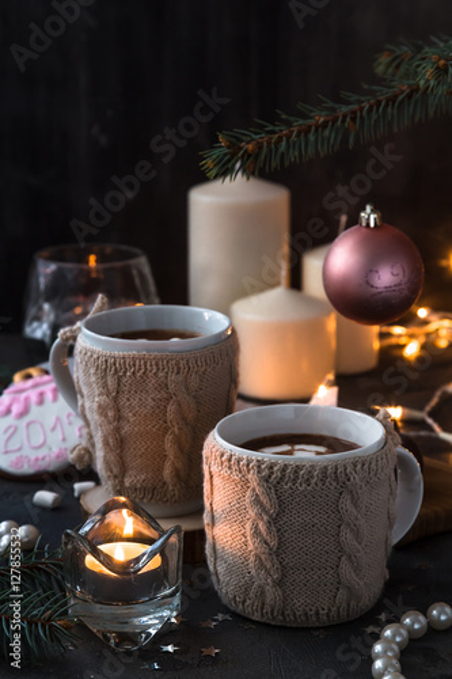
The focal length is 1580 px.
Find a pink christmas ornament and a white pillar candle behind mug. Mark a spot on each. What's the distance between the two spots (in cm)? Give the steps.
Pink christmas ornament: at (372, 272), depth ≈ 86.2 cm
White pillar candle behind mug: at (235, 239), depth ≈ 118.7 cm
Difference in the image plane ≈ 8.2 cm
Depth difference = 118.7 - 86.2 = 32.5 cm
Straight-line distance = sqrt(difference in the image plane^2 + depth difference^2) = sqrt(8.2^2 + 32.5^2) = 33.5 cm
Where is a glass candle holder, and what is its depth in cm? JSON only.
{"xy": [124, 573], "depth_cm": 75.4}
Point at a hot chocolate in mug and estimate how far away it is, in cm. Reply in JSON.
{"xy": [304, 514], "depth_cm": 75.3}
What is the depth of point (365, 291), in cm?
86.6
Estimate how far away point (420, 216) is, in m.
1.257
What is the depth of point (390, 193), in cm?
126.6
